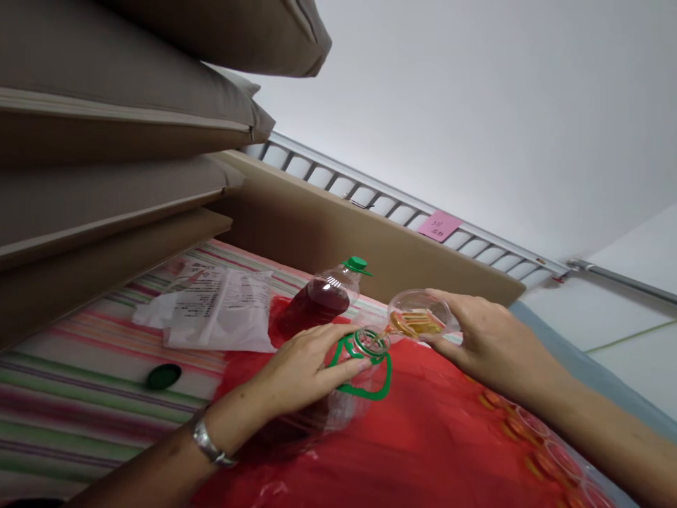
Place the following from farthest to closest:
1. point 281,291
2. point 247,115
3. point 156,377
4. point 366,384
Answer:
point 281,291, point 247,115, point 156,377, point 366,384

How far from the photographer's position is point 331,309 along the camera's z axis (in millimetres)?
491

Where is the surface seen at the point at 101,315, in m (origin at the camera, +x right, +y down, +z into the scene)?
(-0.426, 0.146, 0.391)

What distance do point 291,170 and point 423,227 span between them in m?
0.636

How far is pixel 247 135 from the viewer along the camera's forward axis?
0.409 meters

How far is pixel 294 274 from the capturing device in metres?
0.798

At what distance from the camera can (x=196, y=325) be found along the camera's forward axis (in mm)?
410

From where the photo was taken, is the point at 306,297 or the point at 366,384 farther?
the point at 306,297

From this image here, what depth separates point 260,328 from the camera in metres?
0.449

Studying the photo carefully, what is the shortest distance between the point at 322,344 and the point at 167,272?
1.633ft

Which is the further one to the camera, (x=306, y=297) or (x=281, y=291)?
(x=281, y=291)

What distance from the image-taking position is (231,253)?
737 millimetres

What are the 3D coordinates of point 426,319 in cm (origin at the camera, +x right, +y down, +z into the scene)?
(11.3, 11.2, 28.9)

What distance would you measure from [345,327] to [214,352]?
30.8 centimetres

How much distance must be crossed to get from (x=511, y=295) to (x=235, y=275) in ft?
3.763

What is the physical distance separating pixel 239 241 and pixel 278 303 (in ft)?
1.340

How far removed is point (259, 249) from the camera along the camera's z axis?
850mm

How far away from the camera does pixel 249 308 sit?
476 millimetres

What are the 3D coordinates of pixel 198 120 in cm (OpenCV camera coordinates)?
(-18.1, -22.8, 27.9)

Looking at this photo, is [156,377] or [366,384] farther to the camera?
[156,377]

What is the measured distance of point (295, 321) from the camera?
0.513m

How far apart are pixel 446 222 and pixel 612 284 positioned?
89.3 centimetres

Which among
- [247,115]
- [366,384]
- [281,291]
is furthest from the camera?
[281,291]
